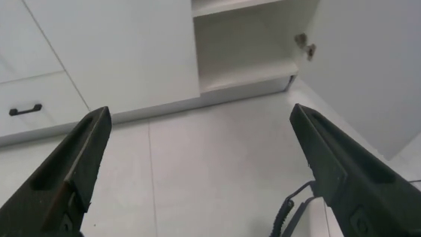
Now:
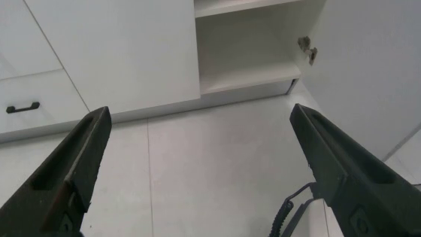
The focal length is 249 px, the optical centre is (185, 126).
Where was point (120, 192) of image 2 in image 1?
[123, 191]
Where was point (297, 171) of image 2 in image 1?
[297, 169]
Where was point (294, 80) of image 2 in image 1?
[292, 76]
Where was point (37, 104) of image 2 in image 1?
[40, 106]
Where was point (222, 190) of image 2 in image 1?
[224, 187]
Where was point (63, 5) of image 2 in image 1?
[63, 8]
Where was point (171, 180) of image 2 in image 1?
[173, 179]
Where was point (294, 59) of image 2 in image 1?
[291, 56]
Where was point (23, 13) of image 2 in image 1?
[24, 17]
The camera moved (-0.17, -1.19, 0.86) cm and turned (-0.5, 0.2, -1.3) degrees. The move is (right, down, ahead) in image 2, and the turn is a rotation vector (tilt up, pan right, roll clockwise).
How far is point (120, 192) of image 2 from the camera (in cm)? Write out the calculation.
In image 1: (123, 191)
Lens distortion: small
Without the rotation = (123, 191) rotated by (0.5, -0.2, 1.3) degrees = (121, 187)
Parallax in y = 187 - 192 = -5 px, too small to triangulate
Depth by eye ≈ 77.2 cm
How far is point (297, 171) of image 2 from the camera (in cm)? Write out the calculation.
In image 1: (297, 169)
Lens distortion: small
Without the rotation = (297, 169) rotated by (0.5, -0.2, 1.3) degrees = (295, 169)
Parallax in x = 295 - 297 = -2 px, too small to triangulate
Depth by eye ≈ 76.3 cm
